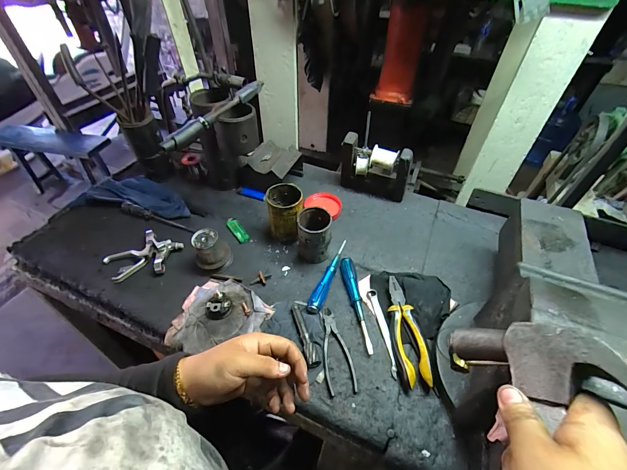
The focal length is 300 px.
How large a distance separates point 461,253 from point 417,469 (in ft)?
1.378

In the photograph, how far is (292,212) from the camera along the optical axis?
2.036 ft

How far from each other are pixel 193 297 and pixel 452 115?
8.271 ft

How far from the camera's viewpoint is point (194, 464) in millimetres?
209

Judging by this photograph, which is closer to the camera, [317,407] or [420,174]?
[317,407]

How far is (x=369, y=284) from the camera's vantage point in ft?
2.008

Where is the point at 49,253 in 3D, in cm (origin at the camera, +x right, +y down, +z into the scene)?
(-59.2, 4.1, 68.0)

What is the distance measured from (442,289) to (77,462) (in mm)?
574

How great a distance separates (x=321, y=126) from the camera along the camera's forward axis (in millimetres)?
1301

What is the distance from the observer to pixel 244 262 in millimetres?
662

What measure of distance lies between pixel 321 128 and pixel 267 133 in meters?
0.373

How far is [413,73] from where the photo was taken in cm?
84.2

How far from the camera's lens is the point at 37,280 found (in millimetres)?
656

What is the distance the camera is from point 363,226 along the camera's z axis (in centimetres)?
72.4

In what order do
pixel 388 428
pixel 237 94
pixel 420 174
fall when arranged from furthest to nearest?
pixel 420 174 → pixel 237 94 → pixel 388 428

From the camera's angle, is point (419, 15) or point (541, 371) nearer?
point (541, 371)

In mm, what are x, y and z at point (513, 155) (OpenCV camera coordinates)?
(509, -202, 773)

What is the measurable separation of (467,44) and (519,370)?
7.972ft

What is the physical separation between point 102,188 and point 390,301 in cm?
77.5

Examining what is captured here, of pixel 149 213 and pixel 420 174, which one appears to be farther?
pixel 420 174

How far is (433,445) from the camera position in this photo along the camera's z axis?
430mm

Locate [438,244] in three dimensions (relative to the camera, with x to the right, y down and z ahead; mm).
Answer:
(281, 22, 683)

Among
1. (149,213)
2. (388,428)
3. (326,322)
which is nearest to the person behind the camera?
(388,428)
